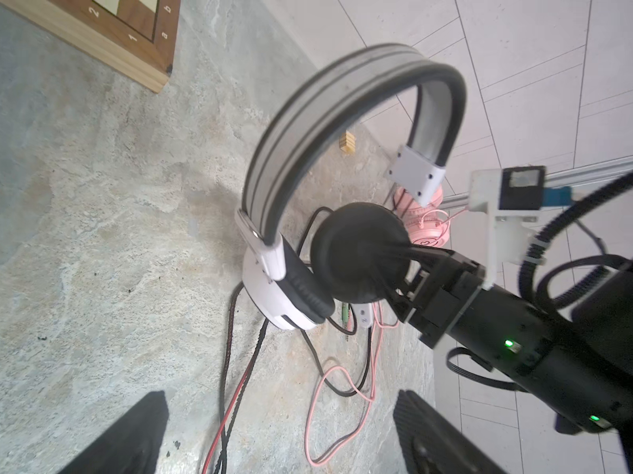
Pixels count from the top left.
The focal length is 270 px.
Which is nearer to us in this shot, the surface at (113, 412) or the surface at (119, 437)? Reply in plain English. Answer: The surface at (119, 437) is closer to the camera.
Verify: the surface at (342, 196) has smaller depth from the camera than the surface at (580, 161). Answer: yes
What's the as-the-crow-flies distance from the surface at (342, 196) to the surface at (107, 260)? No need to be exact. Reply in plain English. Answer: Estimated: 374 millimetres.
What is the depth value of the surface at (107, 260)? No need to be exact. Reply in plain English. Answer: It's about 185 millimetres away.
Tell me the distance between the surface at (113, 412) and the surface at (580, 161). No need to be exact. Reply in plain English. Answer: Looks like 1010 millimetres.
